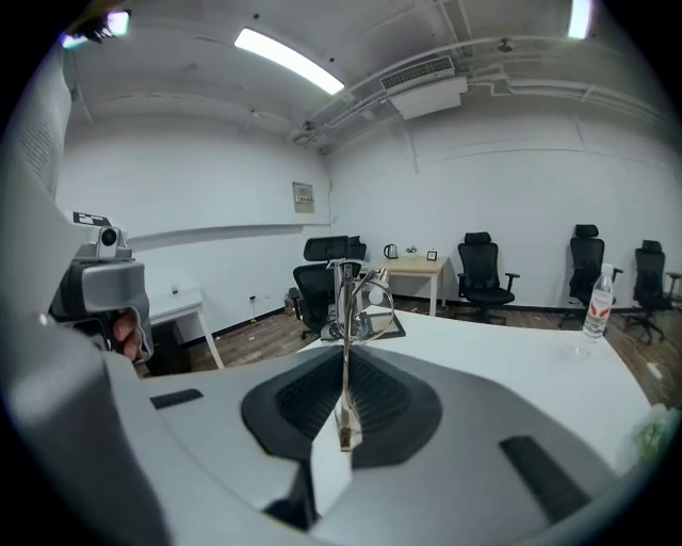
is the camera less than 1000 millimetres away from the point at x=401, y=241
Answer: Nope.
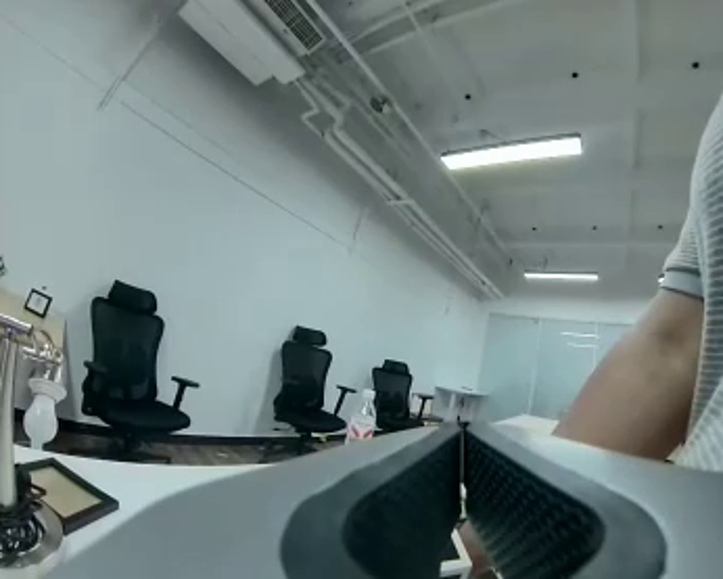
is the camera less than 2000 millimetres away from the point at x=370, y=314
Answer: Nope.
